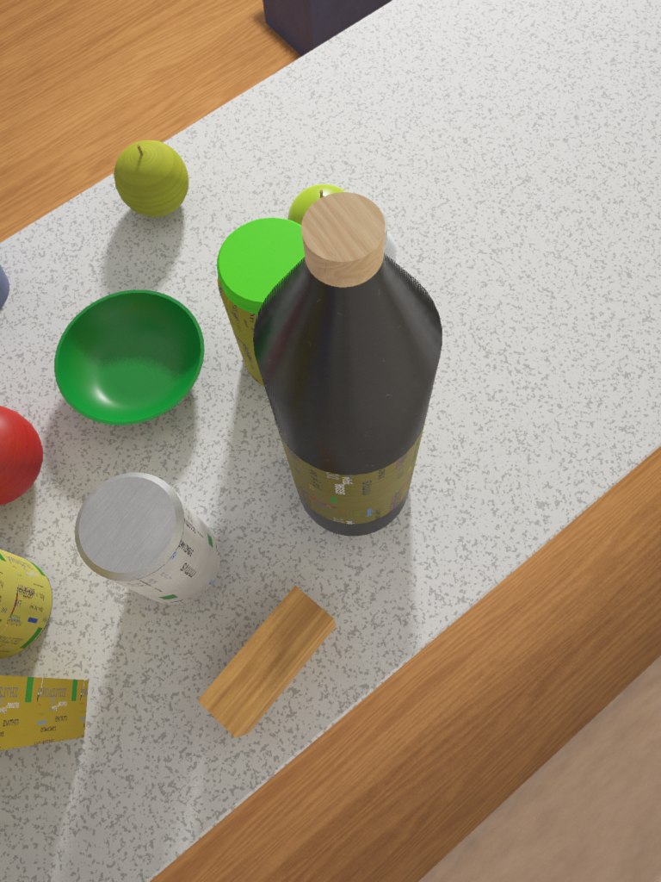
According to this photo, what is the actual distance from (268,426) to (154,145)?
263 mm

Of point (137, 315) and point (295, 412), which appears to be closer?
point (295, 412)

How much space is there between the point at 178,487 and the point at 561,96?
1.699ft

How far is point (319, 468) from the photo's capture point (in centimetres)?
37.7

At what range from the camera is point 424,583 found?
1.662ft

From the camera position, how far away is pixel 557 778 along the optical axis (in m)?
1.016

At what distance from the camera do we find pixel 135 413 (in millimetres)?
554

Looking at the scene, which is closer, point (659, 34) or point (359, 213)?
point (359, 213)

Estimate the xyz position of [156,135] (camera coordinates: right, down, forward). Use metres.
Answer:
(-0.414, -0.724, 1.628)

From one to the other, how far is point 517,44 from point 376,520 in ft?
1.702

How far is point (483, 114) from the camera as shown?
0.658m

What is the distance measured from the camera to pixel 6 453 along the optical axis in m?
0.491

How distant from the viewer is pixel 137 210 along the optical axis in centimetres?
60.5

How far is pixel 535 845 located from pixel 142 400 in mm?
731

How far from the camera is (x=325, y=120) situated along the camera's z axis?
26.12 inches

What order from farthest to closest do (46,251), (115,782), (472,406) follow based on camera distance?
(46,251), (472,406), (115,782)

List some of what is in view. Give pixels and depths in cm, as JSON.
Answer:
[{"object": "can", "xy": [147, 539], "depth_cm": 40.2}, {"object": "bowl", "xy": [129, 357], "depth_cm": 57.8}]

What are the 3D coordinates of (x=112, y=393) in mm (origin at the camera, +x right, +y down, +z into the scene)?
(-180, -39, 567)
